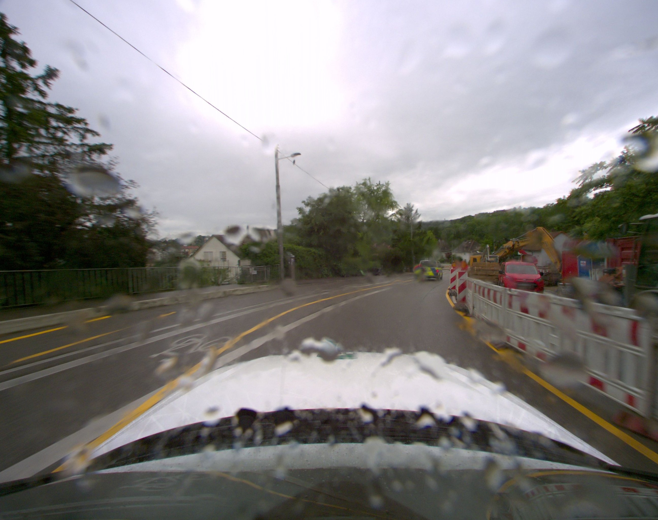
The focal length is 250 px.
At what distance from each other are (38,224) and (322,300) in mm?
8618

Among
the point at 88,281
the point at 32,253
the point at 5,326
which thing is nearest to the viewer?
the point at 5,326

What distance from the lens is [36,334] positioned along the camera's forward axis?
15.6 ft

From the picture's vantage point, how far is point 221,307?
24.8 ft

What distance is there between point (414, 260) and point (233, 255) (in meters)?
34.2

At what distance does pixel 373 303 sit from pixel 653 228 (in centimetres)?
677

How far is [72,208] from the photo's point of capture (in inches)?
340

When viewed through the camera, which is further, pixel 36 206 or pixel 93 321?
pixel 36 206

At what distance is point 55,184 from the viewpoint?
6.73m

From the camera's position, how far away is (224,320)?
6.05m

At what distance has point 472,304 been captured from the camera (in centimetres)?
669

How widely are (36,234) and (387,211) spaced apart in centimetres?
3612

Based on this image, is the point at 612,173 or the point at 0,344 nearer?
the point at 0,344

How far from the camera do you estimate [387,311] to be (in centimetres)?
749

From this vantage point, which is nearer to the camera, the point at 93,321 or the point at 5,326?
the point at 5,326

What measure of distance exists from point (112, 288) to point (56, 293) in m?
2.01

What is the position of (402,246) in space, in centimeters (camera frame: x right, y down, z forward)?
(1367, -244, 4884)

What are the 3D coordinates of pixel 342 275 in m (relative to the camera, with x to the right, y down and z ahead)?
(0.90, 1.62, 24.12)

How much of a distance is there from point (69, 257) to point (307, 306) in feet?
29.5

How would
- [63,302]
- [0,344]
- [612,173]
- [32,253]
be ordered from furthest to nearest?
[612,173] > [63,302] > [32,253] > [0,344]

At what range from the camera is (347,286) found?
49.2ft

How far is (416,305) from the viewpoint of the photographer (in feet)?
28.3

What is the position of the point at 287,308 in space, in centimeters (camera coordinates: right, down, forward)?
(-144, 153, 764)
